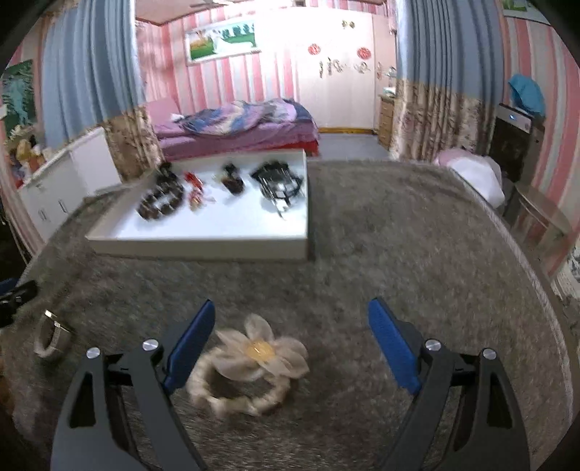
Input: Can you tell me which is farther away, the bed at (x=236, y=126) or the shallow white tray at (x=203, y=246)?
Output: The bed
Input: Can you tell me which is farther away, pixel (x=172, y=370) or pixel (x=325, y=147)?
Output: Pixel (x=325, y=147)
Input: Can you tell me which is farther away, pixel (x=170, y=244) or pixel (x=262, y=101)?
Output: Pixel (x=262, y=101)
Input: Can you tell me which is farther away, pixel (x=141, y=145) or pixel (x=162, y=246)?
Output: Pixel (x=141, y=145)
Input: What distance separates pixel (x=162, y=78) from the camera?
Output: 2.81 metres
